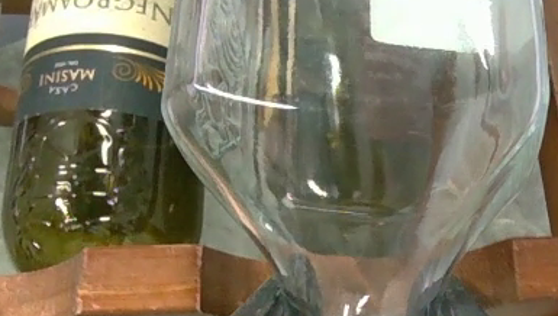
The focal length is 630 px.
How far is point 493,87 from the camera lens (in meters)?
0.098

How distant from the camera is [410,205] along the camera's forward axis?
0.102 metres

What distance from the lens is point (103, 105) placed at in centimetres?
25.0

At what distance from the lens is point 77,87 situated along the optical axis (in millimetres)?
252

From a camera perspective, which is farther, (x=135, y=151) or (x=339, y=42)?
(x=135, y=151)

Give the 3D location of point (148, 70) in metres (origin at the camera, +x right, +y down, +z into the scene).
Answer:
(-0.048, -0.033, 0.257)

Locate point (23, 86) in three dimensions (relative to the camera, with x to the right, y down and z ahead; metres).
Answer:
(-0.097, -0.027, 0.268)

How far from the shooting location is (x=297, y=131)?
0.340 ft

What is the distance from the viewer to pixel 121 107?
250mm

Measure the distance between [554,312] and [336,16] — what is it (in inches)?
3.45

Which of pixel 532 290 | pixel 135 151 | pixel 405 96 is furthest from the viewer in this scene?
pixel 135 151

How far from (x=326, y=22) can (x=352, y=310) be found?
0.049m

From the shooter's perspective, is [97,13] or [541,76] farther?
[97,13]

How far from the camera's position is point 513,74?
0.323 ft

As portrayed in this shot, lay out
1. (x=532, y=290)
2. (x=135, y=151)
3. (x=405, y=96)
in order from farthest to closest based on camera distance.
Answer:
1. (x=135, y=151)
2. (x=532, y=290)
3. (x=405, y=96)

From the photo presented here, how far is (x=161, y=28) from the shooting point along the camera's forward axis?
267mm

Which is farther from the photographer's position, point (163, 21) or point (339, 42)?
point (163, 21)

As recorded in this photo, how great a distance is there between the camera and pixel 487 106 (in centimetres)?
9.8

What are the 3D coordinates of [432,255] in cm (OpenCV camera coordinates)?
(2.7, 1.7, 10.6)

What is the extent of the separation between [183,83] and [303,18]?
2.5 cm

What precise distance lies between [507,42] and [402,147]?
24 mm
